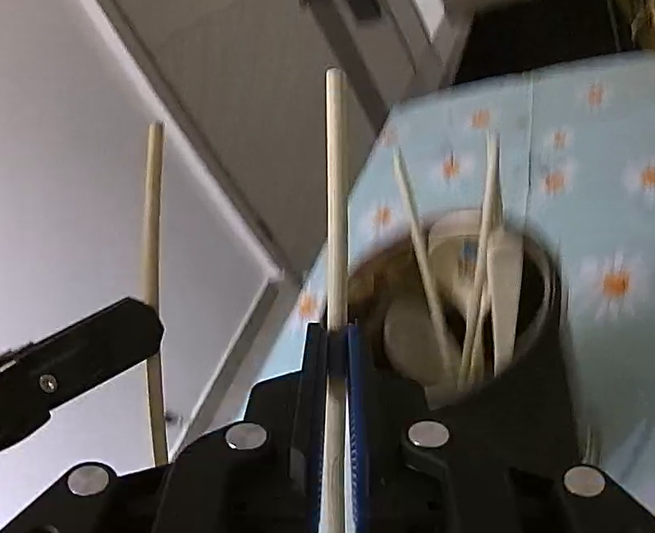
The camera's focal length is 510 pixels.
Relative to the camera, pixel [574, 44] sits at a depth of 892mm.
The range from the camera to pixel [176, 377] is 1661mm.
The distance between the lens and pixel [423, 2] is 1053mm.
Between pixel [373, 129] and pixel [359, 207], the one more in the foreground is pixel [359, 207].
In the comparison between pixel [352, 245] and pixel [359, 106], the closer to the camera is pixel [352, 245].
